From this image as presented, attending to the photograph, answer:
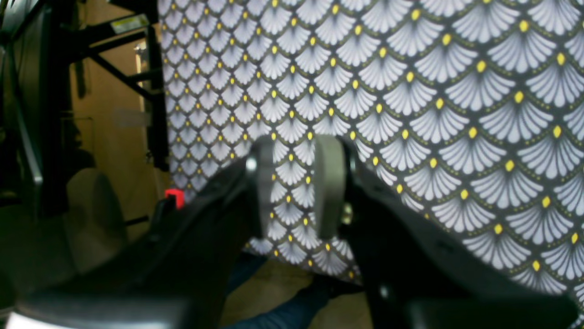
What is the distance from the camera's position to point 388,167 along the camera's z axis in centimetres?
18.4

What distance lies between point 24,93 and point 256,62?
0.377 m

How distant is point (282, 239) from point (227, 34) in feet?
0.716

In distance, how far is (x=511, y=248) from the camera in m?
0.150

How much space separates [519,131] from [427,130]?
0.049 meters

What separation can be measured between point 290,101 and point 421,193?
13.2cm

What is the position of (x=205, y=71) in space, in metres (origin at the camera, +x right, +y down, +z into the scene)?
(-0.105, -0.109, 0.282)

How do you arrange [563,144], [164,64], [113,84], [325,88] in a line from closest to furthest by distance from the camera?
1. [563,144]
2. [325,88]
3. [164,64]
4. [113,84]

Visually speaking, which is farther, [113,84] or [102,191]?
[113,84]

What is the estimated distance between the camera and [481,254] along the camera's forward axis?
159 mm

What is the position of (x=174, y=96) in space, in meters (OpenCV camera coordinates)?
(-0.156, -0.090, 0.315)

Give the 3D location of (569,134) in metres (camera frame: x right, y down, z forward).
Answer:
(0.148, -0.018, 0.132)

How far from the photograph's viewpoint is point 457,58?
0.156 metres

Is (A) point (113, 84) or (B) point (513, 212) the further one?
(A) point (113, 84)

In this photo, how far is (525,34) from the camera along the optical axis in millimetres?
138

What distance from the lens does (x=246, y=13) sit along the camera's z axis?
0.242 meters

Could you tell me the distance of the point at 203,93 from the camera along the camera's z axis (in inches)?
11.31

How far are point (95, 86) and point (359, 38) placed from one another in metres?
2.576

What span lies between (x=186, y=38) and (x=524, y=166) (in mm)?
339

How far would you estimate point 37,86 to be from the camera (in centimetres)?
34.7

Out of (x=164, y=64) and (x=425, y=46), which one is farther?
(x=164, y=64)

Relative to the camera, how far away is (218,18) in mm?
263

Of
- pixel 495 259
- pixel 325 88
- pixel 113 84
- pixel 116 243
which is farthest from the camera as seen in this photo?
pixel 113 84
